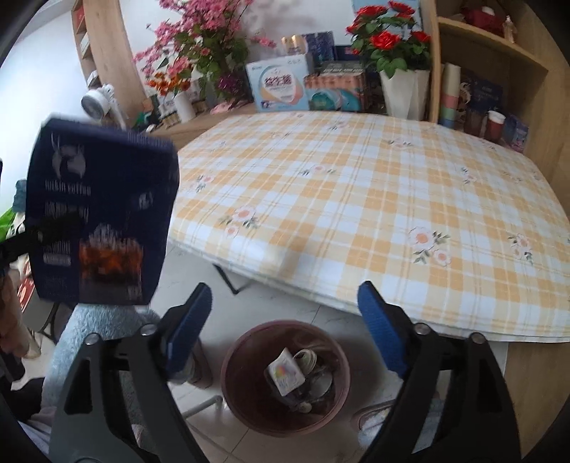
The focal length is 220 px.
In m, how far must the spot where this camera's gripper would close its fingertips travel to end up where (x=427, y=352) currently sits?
0.088

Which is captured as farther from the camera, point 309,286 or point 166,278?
point 166,278

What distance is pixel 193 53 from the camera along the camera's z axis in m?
0.696

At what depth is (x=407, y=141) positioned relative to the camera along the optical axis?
438mm

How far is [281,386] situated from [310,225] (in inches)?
16.41

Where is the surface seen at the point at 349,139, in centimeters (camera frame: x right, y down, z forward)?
(15.0, -21.0, 47.4)

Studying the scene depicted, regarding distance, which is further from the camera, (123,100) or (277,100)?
(123,100)

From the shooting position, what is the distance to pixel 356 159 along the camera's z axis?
406 millimetres

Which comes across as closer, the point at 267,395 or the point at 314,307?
the point at 267,395

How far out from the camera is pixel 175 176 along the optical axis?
0.522ft

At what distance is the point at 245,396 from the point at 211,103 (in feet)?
4.927

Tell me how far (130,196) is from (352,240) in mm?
251

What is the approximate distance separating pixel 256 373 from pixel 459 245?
562mm

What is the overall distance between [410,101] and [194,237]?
0.700 meters

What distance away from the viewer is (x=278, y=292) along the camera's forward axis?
0.788 metres

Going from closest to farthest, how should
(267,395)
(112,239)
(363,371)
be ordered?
(112,239)
(267,395)
(363,371)

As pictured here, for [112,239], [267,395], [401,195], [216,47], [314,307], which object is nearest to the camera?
[112,239]

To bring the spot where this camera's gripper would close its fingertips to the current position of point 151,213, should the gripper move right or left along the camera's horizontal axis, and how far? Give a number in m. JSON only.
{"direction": "left", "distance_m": 0.112}

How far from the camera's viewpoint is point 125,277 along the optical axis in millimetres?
149

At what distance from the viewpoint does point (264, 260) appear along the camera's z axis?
0.286 metres

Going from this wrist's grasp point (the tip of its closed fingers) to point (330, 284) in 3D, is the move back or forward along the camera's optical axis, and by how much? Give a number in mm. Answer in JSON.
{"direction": "forward", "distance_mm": 118}

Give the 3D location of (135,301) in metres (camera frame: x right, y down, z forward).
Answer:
(-0.134, 0.065, 0.155)

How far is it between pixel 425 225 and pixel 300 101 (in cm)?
71.6

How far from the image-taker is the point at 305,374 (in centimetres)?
48.1

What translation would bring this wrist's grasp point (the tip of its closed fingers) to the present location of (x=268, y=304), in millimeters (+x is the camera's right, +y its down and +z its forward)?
(-62, 239, 632)

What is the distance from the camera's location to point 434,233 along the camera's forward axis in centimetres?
25.3

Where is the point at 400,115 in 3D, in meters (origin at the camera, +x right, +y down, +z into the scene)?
(0.373, -0.364, 0.574)
